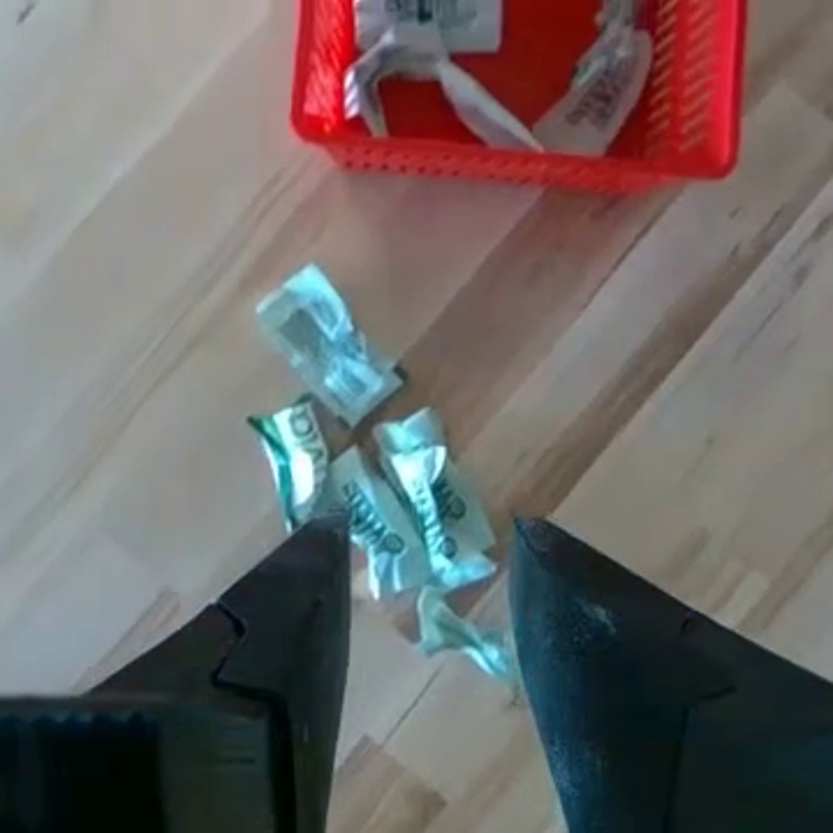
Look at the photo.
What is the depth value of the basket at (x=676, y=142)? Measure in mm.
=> 282 millimetres
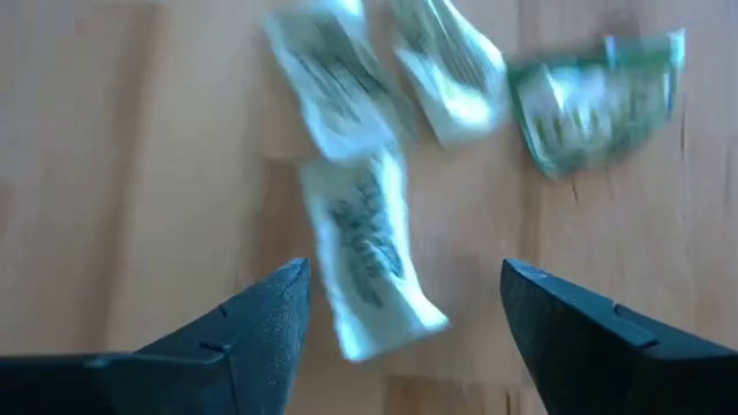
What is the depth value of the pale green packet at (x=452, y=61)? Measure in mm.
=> 123 millimetres
